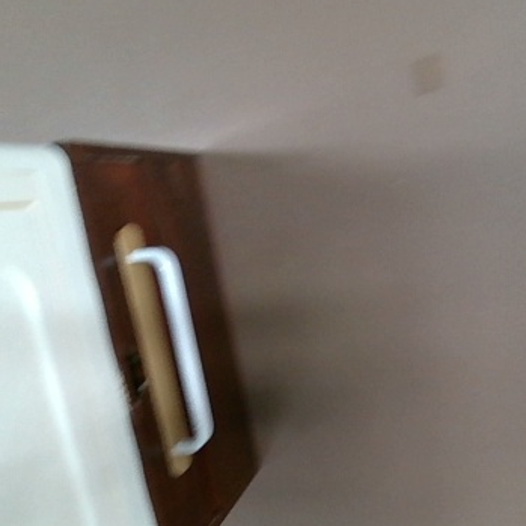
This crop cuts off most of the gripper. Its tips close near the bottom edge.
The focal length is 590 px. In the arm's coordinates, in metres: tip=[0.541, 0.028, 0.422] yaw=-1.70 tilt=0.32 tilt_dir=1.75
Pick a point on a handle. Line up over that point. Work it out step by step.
Handle: at (183, 353)
Where the gripper would land: (411, 273)
Offset right in the picture: about -0.161 m
Offset up in the picture: about -0.044 m
Picture right, in the arm's axes = (cos(yaw), sin(yaw)) = (cos(-1.70), sin(-1.70)) = (-0.129, -0.992)
Picture up, in the arm's axes = (-sin(yaw), cos(yaw)) = (0.992, -0.129)
Move = offset right * picture right + offset up * picture up = -0.161 * (-0.129, -0.992) + (-0.044) * (0.992, -0.129) = (-0.023, 0.165) m
Target = tip + move = (0.541, 0.028) + (-0.023, 0.165) = (0.518, 0.193) m
Distance to move = sqrt((-0.023)^2 + 0.165^2) = 0.167 m
Lined up before moving (within 0.02 m)? 0.167 >= 0.02, so no
